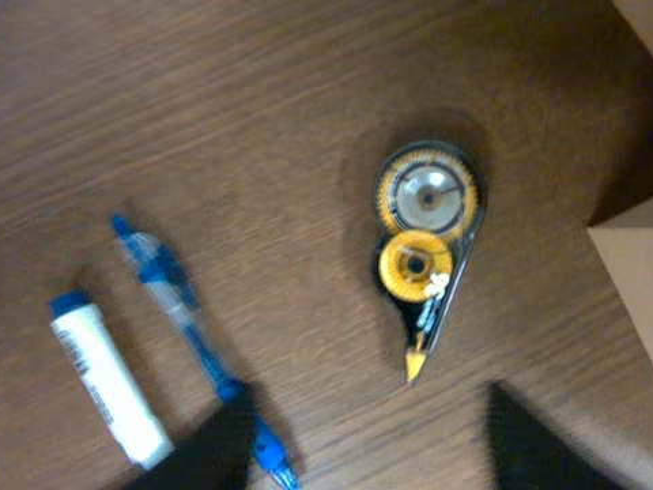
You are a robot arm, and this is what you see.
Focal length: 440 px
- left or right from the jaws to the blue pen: left
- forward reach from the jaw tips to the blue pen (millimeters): 99
